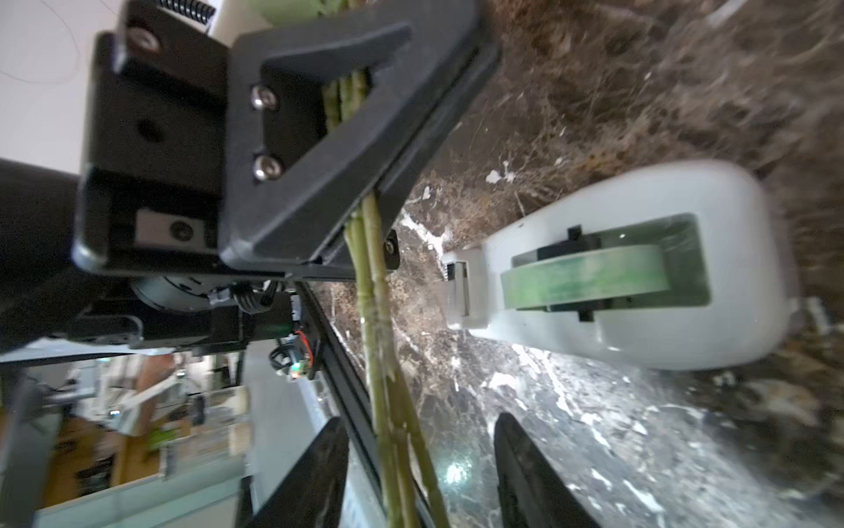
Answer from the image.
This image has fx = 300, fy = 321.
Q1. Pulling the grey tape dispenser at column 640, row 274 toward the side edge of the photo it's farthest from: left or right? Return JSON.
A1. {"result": "left"}

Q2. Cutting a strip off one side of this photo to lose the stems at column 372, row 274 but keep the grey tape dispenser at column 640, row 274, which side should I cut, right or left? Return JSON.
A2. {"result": "left"}

